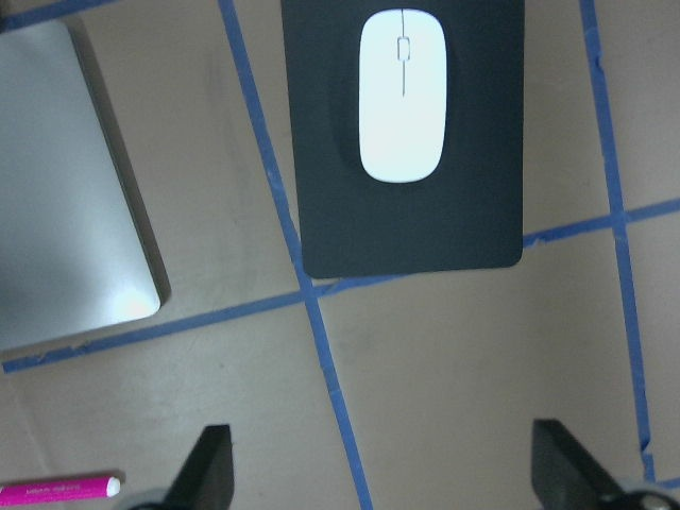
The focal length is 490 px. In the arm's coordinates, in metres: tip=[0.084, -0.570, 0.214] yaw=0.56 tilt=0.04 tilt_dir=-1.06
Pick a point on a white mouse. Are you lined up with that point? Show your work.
White mouse: pixel (402, 52)
Spot straight below the gripper: (358, 288)
Offset right in the picture ≈ 0.031 m
Offset up in the picture ≈ 0.163 m
Picture right, in the arm's axes = (cos(yaw), sin(yaw)) = (cos(0.56), sin(0.56)) = (0.847, 0.531)
Picture up, in the arm's axes = (-sin(yaw), cos(yaw)) = (-0.531, 0.847)
Move = offset right × picture right + offset up × picture up = 0.031 × (0.847, 0.531) + 0.163 × (-0.531, 0.847) = (-0.060, 0.155) m
New position = tip + move = (0.084, -0.570) + (-0.060, 0.155) = (0.024, -0.415) m
Length of the move = √((-0.060)² + 0.155²) = 0.166 m
Lined up (within 0.02 m)? 0.166 ≥ 0.02, so no
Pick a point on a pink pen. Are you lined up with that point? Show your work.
Pink pen: pixel (107, 486)
Spot straight below the gripper: (358, 288)
Offset right in the picture ≈ -0.210 m
Offset up in the picture ≈ -0.161 m
Picture right, in the arm's axes = (cos(yaw), sin(yaw)) = (cos(0.56), sin(0.56)) = (0.847, 0.531)
Picture up, in the arm's axes = (-sin(yaw), cos(yaw)) = (-0.531, 0.847)
Move = offset right × picture right + offset up × picture up = -0.210 × (0.847, 0.531) + (-0.161) × (-0.531, 0.847) = (-0.092, -0.248) m
New position = tip + move = (0.084, -0.570) + (-0.092, -0.248) = (-0.008, -0.818) m
Length of the move = √((-0.092)² + (-0.248)²) = 0.265 m
Lined up (within 0.02 m)? 0.265 ≥ 0.02, so no
